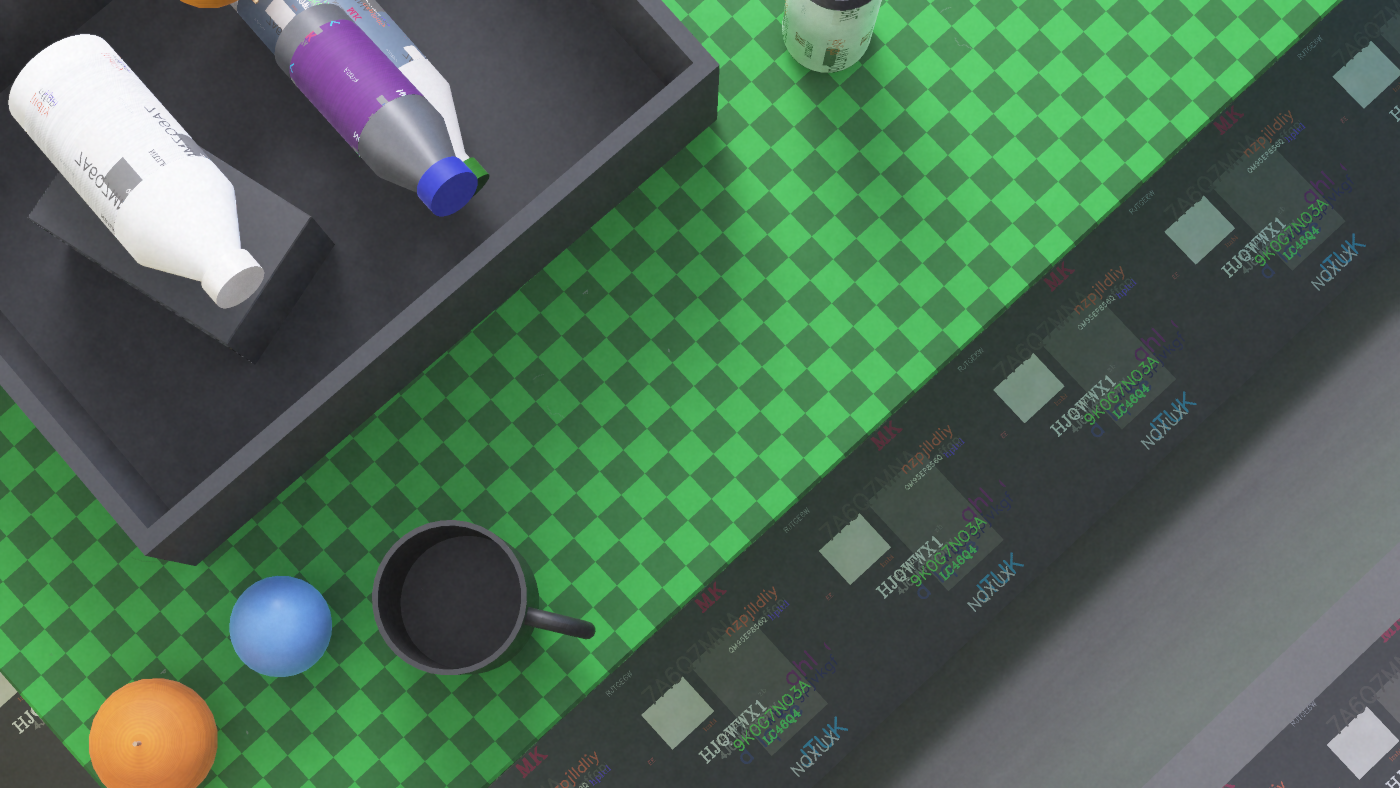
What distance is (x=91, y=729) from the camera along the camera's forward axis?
1.224 meters

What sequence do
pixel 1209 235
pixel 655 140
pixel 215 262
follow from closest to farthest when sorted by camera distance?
pixel 215 262 < pixel 655 140 < pixel 1209 235

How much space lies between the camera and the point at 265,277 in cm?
121.6

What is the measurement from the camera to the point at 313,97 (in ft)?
3.942

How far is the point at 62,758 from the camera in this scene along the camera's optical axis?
1886mm

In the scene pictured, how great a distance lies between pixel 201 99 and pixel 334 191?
0.097m

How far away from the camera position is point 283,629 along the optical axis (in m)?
1.221

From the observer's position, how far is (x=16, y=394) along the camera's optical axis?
1.172m

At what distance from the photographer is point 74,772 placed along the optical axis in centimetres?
188.4

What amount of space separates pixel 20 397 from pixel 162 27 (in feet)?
0.872

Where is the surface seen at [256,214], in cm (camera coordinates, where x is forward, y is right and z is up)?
(122.0, -24.4, 9.9)

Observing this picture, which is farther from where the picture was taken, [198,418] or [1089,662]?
[198,418]

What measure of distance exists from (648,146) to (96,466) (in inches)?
13.57

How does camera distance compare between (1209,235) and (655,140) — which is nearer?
(655,140)

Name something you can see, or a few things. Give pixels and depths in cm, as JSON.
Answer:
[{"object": "mug", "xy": [460, 600], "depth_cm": 127.5}]

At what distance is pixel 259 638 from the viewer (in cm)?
122.1

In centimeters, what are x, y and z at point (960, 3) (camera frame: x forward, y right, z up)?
(132.3, 15.5, 23.3)

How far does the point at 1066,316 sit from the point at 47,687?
3.242 ft
